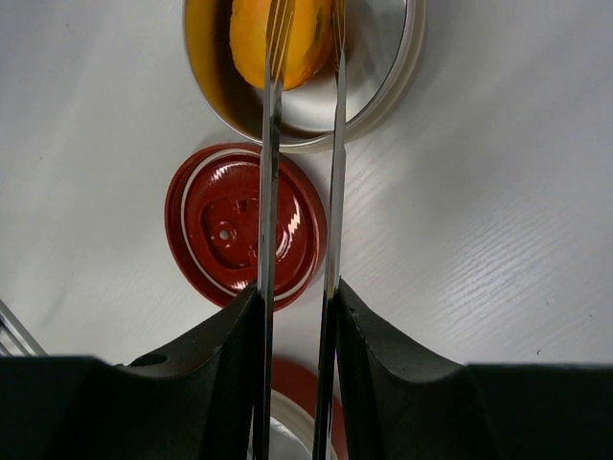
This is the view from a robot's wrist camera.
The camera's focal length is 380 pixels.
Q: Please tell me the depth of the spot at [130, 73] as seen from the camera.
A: about 26.6 centimeters
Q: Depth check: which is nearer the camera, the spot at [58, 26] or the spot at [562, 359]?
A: the spot at [562, 359]
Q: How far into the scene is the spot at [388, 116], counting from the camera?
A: about 20.9 centimeters
